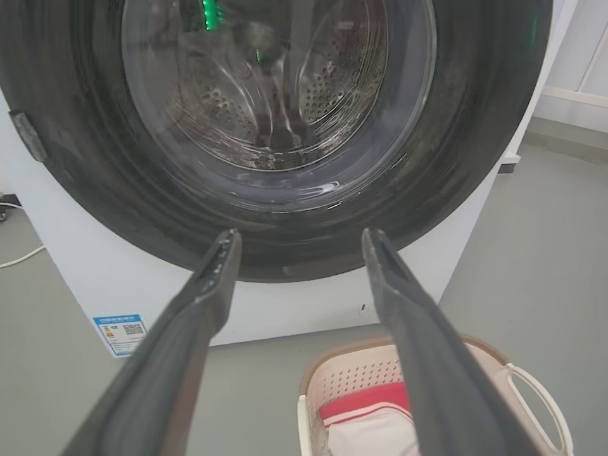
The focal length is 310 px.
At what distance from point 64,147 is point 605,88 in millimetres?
2016

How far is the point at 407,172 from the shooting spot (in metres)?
0.371

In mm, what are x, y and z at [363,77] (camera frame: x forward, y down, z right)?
(372, -183, 73)

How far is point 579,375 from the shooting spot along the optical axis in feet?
1.782

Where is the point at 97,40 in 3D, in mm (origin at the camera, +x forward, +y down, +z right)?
(268, -167, -183)

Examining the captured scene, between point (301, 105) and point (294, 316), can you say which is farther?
point (294, 316)

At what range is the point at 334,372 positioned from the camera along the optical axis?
46.8 centimetres

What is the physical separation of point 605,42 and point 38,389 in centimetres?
221.3

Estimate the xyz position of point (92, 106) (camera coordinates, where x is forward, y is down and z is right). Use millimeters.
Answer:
(293, -116, -202)

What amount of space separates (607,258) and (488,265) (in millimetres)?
343

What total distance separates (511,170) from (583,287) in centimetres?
62.1

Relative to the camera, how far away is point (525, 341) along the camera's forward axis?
0.612 m

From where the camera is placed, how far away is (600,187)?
1.111 metres

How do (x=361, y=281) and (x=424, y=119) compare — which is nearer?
(x=424, y=119)

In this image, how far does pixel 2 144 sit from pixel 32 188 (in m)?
0.054

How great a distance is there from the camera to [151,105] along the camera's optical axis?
33.0cm

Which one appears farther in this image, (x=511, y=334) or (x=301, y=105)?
(x=511, y=334)

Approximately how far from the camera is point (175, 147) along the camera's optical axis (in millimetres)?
362

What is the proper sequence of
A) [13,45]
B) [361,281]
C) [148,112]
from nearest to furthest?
[13,45] → [148,112] → [361,281]

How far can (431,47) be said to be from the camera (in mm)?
301

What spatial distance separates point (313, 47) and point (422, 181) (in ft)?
0.666

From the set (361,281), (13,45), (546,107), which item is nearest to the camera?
(13,45)

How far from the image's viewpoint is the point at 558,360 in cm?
57.2
